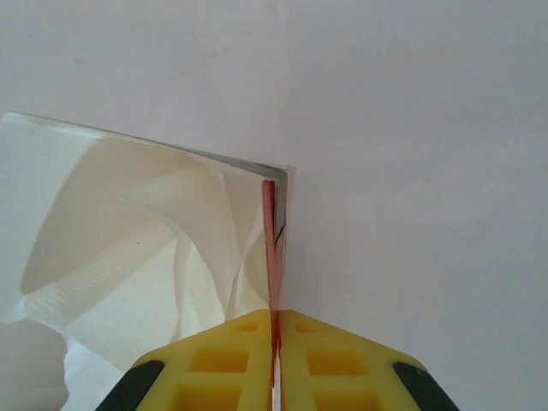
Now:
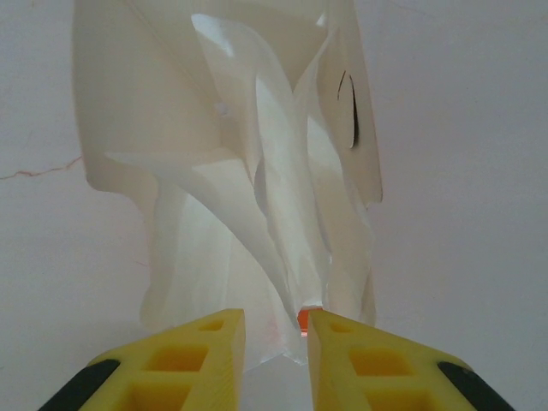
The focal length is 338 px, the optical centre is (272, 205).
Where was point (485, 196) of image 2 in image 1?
[355, 200]
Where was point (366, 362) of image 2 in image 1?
on the gripper
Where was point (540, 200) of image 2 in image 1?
[405, 201]
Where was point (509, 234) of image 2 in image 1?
[379, 231]
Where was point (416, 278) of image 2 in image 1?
[298, 272]
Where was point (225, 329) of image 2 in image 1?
on the gripper
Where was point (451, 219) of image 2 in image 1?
[326, 221]
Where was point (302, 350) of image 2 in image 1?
hidden
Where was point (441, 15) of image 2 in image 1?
[307, 62]
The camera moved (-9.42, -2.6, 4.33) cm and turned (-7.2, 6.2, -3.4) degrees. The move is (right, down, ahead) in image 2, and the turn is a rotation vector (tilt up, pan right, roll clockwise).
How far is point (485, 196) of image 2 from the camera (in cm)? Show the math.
In image 1: (355, 200)
Lens distortion: small
With the camera's turn undone = (355, 200) rotated by (7.2, -6.2, 3.4) degrees = (319, 162)
Parallax in x = 319 - 485 = -166 px
Pixels from centre = 319 - 272 = 47 px
Depth = (focal length · move right - pixels from centre · move ahead) / parallax = (338 · (-9.42) - 47 · 4.33) / (-166) = (-3183.96 - 203.51) / (-166) = -3387.47 / (-166) = 20.4 cm
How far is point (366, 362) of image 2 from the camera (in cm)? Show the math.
In image 1: it moves with the camera, so can't triangulate
Depth by eye ≈ 7.2 cm
